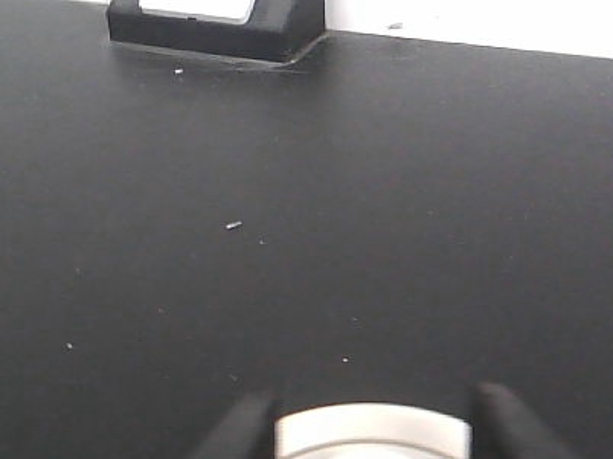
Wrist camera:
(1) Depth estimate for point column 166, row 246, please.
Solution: 35.8 cm.
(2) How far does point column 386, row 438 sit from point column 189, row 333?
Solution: 18.3 cm.
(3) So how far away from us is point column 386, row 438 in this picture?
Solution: 12.9 cm.
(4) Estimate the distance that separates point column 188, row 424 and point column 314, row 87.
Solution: 31.3 cm.
